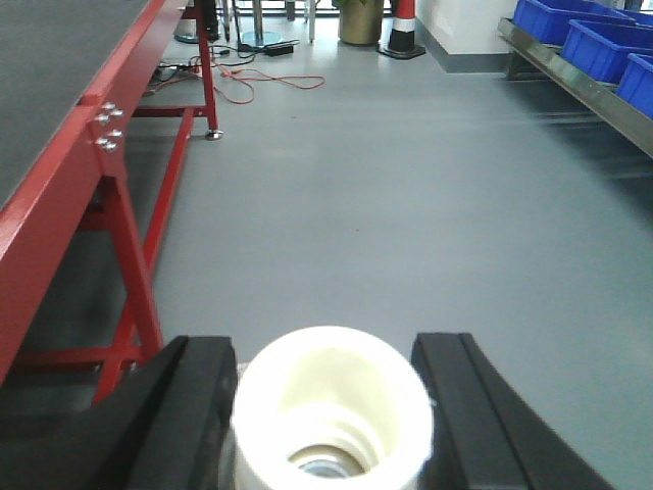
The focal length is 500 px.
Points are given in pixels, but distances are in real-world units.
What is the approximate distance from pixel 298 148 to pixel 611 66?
1.331 m

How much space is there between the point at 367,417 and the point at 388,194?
199.0 cm

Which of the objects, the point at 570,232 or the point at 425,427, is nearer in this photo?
the point at 425,427

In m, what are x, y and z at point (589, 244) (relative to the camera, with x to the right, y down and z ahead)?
(1.007, 0.080, 1.848)

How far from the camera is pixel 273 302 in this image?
160.9cm

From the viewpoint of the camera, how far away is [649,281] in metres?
1.598

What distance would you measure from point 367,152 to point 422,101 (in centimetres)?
70.8

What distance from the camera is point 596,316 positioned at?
1572 millimetres

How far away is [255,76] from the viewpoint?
306.9 centimetres

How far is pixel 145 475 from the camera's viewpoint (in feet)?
0.271

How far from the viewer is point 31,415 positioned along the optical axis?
1261 mm

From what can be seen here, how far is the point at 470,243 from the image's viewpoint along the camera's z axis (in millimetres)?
1842

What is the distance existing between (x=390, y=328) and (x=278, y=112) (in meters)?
1.501

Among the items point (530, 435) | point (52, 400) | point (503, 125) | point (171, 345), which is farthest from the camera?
point (503, 125)

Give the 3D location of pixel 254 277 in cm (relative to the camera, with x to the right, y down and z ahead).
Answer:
(-20.1, 18.4, 169.2)

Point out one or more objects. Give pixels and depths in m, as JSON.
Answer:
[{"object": "cream valve", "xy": [333, 409], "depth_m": 0.118}]

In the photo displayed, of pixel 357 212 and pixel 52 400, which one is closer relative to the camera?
pixel 52 400

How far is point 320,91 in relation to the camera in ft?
9.385
